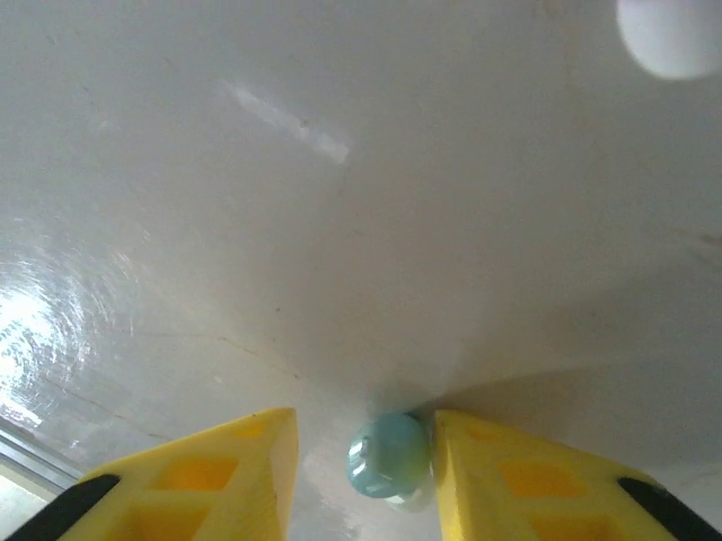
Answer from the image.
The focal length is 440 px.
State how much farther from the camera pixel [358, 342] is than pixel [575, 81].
0.038 metres.
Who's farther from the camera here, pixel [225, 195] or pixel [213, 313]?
Pixel [213, 313].
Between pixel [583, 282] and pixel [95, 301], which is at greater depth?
Pixel [95, 301].
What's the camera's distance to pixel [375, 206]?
0.068 metres.
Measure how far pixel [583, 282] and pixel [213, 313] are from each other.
0.073 metres.
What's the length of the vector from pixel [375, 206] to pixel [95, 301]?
0.084 metres.
